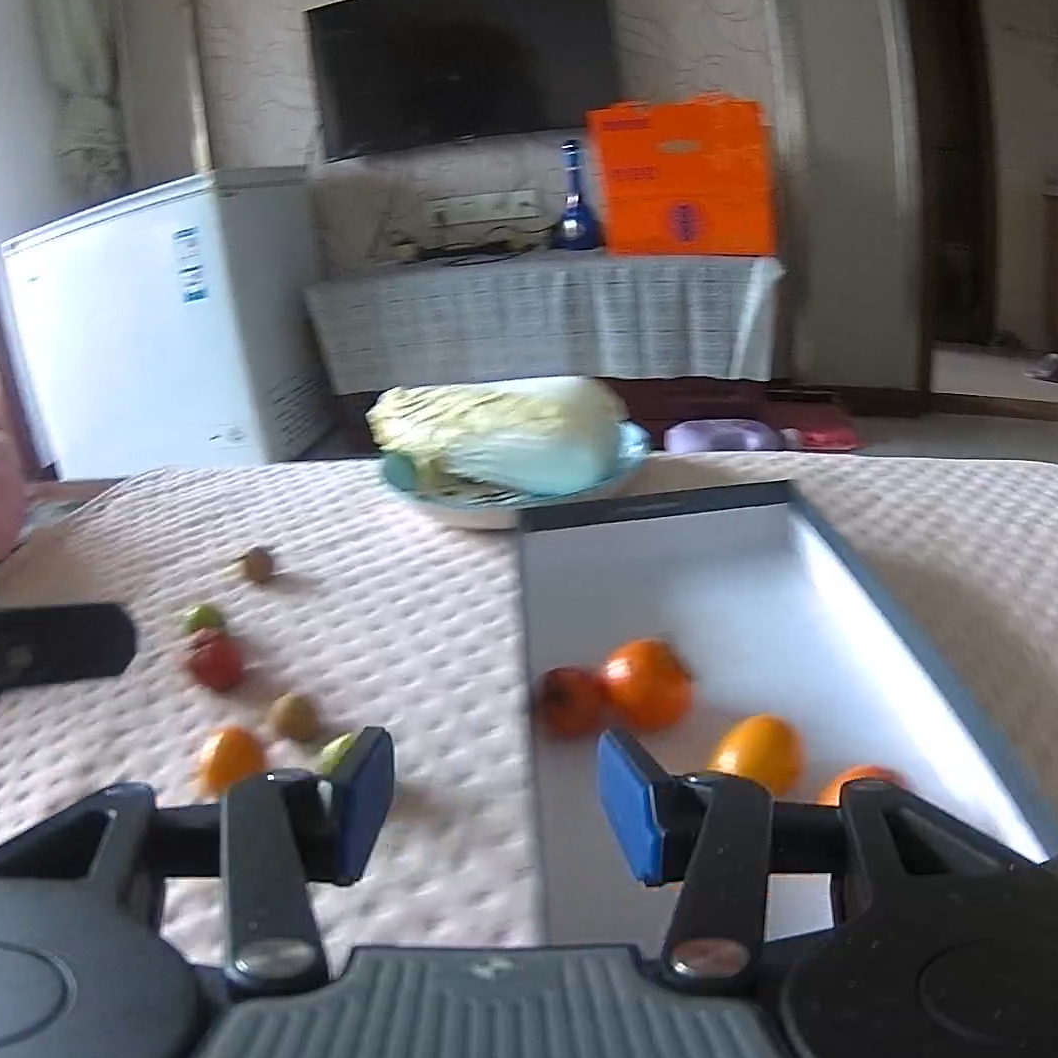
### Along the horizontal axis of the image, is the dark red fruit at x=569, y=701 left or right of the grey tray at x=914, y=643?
left

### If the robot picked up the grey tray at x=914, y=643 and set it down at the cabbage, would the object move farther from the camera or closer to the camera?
farther

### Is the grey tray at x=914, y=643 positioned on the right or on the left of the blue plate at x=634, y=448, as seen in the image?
right

